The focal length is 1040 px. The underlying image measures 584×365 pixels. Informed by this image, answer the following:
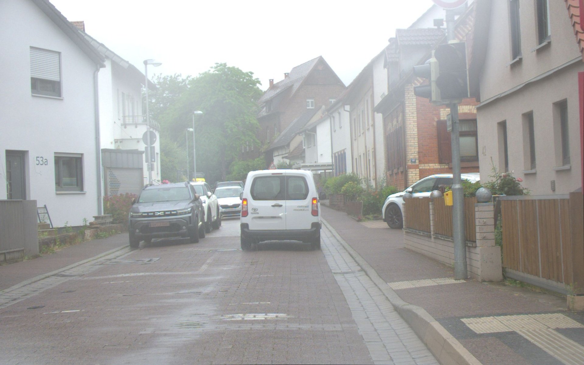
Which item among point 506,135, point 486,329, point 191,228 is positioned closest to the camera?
point 486,329

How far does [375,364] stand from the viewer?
337 inches

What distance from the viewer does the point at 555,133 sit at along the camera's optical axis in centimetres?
1623

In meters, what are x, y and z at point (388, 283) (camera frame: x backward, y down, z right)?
(-14.79, 1.47, 1.39)

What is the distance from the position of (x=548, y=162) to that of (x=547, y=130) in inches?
20.3

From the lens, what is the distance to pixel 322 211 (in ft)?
73.2

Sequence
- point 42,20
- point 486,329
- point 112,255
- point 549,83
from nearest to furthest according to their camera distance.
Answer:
point 486,329 → point 549,83 → point 112,255 → point 42,20

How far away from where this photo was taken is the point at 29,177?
3033cm

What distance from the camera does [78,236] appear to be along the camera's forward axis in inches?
1069

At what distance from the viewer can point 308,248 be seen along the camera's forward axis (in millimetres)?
22407

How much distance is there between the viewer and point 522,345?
789cm

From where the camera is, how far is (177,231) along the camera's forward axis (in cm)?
2696

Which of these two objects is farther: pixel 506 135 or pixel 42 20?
pixel 42 20

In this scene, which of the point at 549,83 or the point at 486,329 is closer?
the point at 486,329

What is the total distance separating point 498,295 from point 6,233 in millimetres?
13152

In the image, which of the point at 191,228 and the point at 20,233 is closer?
the point at 20,233

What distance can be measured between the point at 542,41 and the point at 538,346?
33.1 feet

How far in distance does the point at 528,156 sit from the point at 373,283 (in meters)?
4.55

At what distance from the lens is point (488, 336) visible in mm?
8404

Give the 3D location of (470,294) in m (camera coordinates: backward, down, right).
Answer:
(-12.26, 1.35, 2.12)

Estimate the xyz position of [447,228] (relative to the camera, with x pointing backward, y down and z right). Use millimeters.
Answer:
(-16848, 799, 2545)

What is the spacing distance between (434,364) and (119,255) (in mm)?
16628

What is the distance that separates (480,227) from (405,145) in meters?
26.8
